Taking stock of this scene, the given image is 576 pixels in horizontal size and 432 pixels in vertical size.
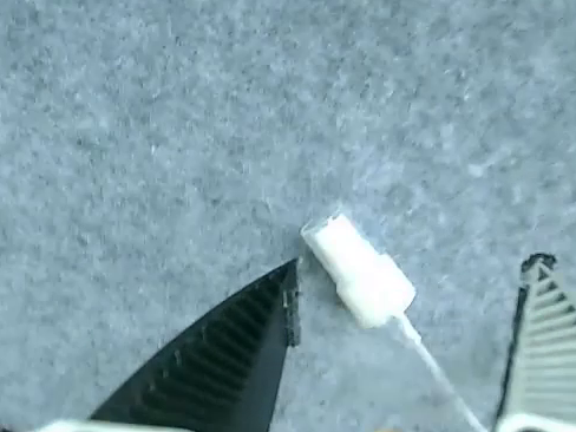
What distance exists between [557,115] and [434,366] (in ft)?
0.346

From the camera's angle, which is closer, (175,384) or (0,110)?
(175,384)

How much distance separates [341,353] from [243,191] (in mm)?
77

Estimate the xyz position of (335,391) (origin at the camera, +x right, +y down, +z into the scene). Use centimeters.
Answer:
(2.0, 7.2, 22.2)

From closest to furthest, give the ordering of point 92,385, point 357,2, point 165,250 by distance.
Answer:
point 357,2, point 165,250, point 92,385

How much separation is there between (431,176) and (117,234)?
0.388 ft

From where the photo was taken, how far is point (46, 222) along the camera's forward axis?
0.682 feet

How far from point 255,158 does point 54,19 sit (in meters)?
0.080

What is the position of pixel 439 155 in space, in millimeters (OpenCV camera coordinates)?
(51, -21, 178)

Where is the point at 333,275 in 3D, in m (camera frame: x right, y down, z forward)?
(0.016, 0.021, 0.186)

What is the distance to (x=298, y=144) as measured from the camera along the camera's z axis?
0.183 metres

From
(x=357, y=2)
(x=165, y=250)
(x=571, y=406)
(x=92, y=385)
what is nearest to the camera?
(x=571, y=406)

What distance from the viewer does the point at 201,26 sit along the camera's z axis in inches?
6.81

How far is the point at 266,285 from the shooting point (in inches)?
4.98

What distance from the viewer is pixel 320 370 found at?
21.9 cm

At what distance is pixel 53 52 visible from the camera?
18.3cm

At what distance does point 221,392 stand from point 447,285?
0.406ft

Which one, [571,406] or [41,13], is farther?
[41,13]

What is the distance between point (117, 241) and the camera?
207 mm

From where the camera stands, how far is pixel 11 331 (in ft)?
0.755

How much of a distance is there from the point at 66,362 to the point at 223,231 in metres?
0.095

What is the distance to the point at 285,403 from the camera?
22.7cm

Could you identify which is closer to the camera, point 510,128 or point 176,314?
point 510,128
